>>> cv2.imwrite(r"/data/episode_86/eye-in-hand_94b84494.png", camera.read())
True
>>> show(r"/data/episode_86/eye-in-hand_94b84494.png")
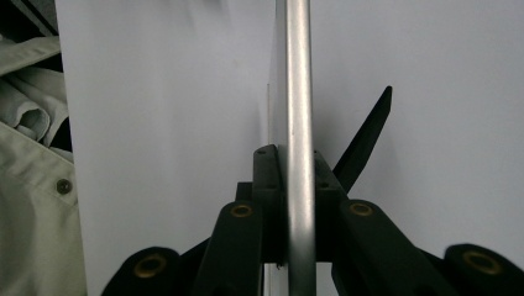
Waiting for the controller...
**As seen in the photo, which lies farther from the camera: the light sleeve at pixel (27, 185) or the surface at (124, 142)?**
the light sleeve at pixel (27, 185)

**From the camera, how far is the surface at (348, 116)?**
24.9 cm

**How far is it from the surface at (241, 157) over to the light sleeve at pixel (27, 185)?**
26.2 cm

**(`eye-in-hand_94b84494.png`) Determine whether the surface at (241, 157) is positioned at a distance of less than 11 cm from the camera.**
no

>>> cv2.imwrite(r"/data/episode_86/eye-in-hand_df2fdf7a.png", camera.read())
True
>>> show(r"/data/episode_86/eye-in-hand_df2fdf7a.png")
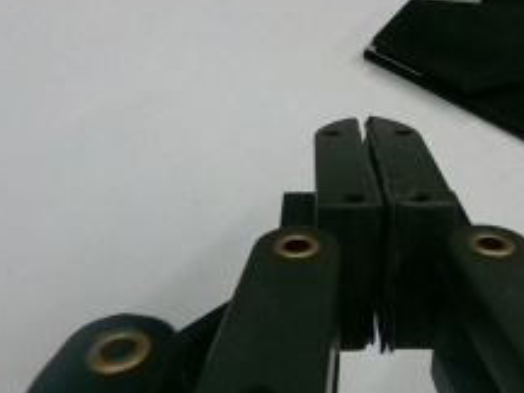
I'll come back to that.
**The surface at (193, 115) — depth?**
20.6 cm

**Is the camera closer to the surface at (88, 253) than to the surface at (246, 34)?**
yes

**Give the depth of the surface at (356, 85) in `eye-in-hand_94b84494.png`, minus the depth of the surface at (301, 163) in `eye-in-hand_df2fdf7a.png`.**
5.6 cm

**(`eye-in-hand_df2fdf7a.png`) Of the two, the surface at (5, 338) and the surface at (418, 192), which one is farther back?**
the surface at (5, 338)

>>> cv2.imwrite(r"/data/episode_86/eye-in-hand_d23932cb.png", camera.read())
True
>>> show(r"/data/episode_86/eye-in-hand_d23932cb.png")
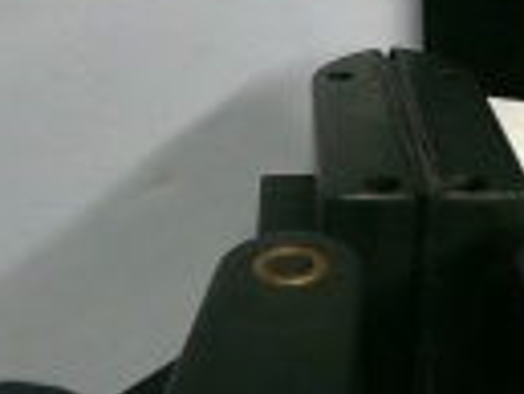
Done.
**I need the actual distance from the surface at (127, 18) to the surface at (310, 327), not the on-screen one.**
5.6 cm

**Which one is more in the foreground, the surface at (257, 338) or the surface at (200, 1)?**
the surface at (257, 338)

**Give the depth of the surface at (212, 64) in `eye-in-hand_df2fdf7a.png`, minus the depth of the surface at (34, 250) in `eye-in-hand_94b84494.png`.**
-7.0 cm

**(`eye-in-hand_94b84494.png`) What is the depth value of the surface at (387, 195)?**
24.1 cm

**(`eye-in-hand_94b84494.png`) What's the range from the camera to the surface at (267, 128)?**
24.8 cm

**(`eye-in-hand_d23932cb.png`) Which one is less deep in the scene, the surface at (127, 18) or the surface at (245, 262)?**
the surface at (245, 262)

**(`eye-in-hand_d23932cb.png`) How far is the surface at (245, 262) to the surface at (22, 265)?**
3.2 cm

